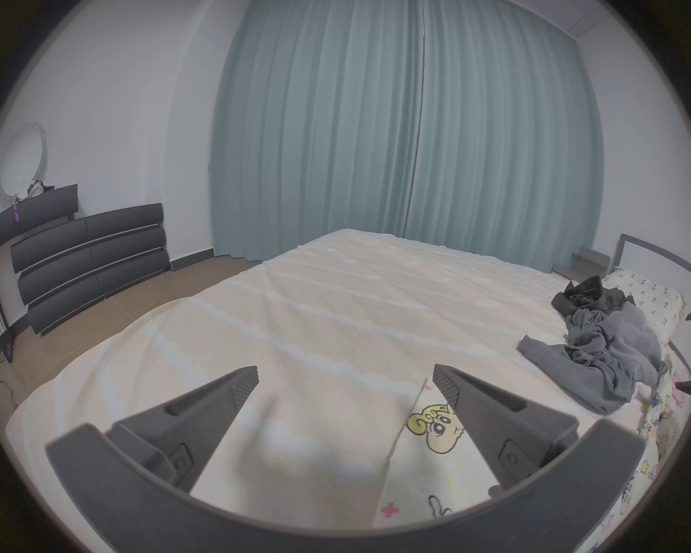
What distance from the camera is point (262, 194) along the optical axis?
1286mm

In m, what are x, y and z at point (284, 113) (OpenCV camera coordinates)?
(-0.428, -1.155, 1.032)

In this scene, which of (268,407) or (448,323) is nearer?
(268,407)

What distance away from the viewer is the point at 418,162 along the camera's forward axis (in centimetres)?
96.2

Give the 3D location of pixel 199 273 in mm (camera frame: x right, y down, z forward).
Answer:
(-1142, -17, 1246)

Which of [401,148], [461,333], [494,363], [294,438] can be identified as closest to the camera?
[294,438]

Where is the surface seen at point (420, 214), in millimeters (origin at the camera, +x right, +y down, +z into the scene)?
(473, -380, 1071)

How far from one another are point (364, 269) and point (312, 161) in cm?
107.7

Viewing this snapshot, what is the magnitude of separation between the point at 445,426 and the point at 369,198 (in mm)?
1193

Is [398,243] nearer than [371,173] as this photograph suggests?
Yes

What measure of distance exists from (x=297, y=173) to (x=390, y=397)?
137.9 centimetres

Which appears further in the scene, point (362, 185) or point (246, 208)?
point (246, 208)

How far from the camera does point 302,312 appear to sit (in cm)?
23.5

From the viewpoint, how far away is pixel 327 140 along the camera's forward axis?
1.053 metres

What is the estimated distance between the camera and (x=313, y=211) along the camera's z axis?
4.124 ft

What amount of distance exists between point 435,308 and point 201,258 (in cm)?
193.8

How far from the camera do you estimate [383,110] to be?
904 millimetres

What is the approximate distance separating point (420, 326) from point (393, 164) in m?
1.102

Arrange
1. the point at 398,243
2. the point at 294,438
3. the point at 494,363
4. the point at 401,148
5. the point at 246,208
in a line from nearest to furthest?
the point at 294,438
the point at 494,363
the point at 398,243
the point at 401,148
the point at 246,208

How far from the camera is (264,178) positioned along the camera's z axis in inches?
48.72

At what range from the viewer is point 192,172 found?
45.06 inches

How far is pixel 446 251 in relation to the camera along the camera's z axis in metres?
0.745

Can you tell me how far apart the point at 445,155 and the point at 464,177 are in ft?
0.591
